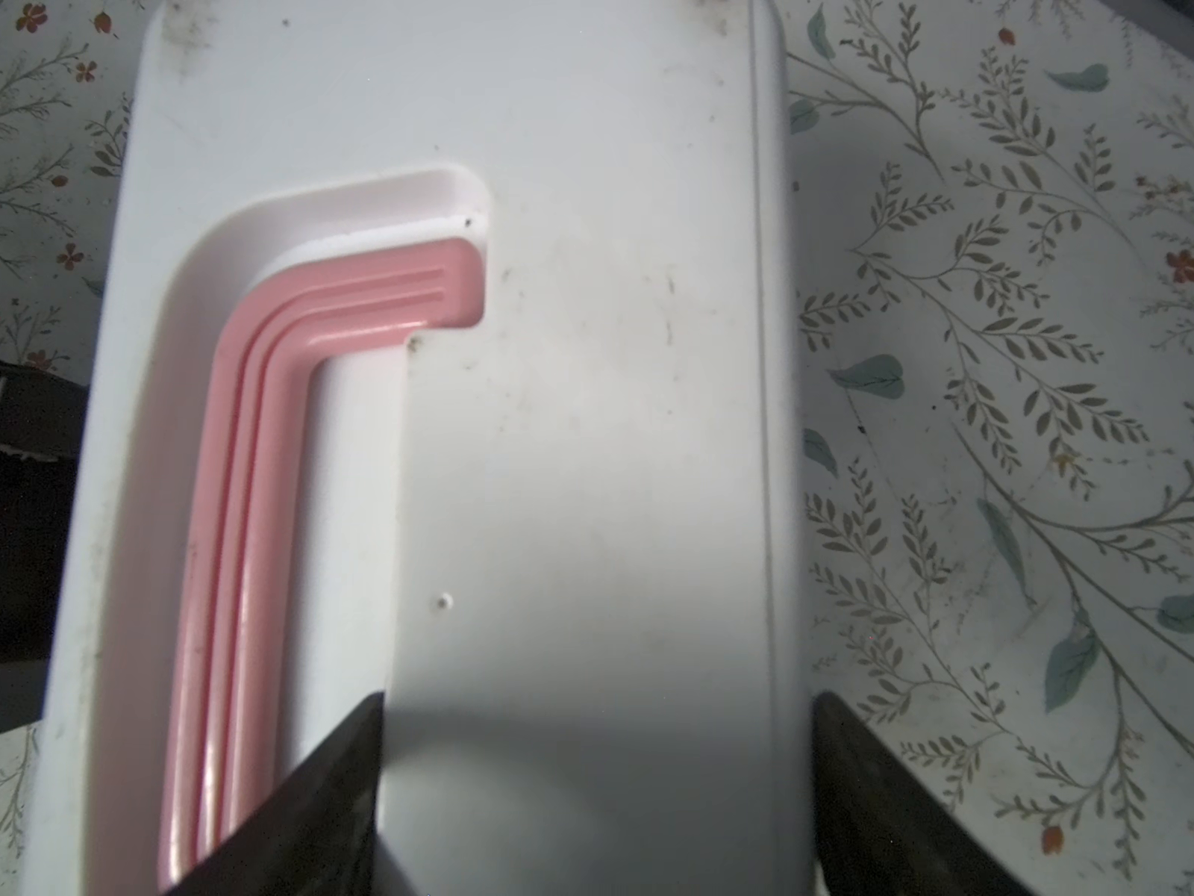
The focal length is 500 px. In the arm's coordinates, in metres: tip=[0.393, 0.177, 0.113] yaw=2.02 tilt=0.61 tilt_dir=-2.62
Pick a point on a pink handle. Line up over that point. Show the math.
Pink handle: at (237, 480)
Going straight down, the gripper lands at: (597, 724)
Gap right in the picture ≈ -0.068 m
Gap up in the picture ≈ 0.043 m
Picture right, in the arm's axes = (cos(yaw), sin(yaw)) = (cos(2.02), sin(2.02)) = (-0.434, 0.901)
Picture up, in the arm's axes = (-sin(yaw), cos(yaw)) = (-0.901, -0.434)
Move = gap right × picture right + gap up × picture up = -0.068 × (-0.434, 0.901) + 0.043 × (-0.901, -0.434) = (-0.009, -0.080) m
Goal = tip + move = (0.393, 0.177) + (-0.009, -0.080) = (0.384, 0.097) m
Length of the move = √((-0.009)² + (-0.080)²) = 0.081 m
Lined up before the move (within 0.02 m)? 0.081 ≥ 0.02, so no
